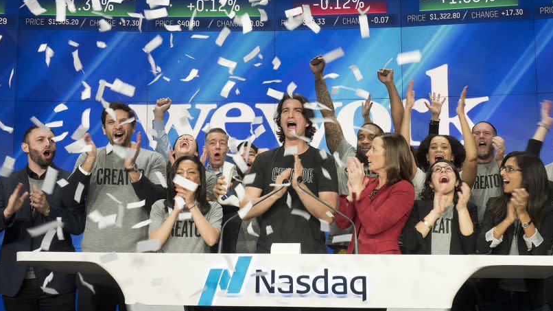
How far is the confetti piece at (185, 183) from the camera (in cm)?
351.6
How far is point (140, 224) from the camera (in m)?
3.70
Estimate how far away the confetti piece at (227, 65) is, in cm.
595.3
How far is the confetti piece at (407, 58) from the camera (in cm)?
585.9
